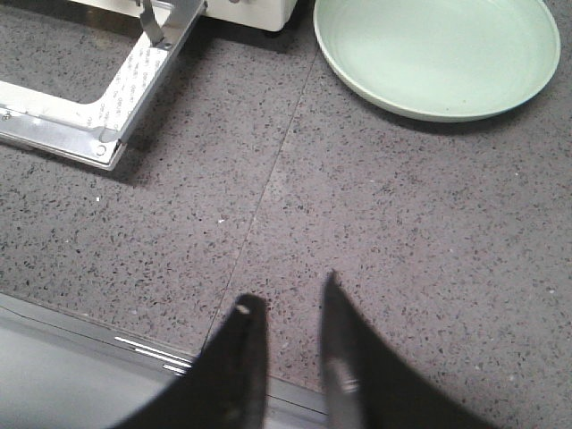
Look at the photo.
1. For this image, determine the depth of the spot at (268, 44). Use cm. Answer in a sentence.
The spot at (268, 44) sits about 38.3 centimeters away.
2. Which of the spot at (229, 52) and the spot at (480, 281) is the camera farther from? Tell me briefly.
the spot at (229, 52)
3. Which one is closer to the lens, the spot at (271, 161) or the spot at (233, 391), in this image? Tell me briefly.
The spot at (233, 391), by the look of it.
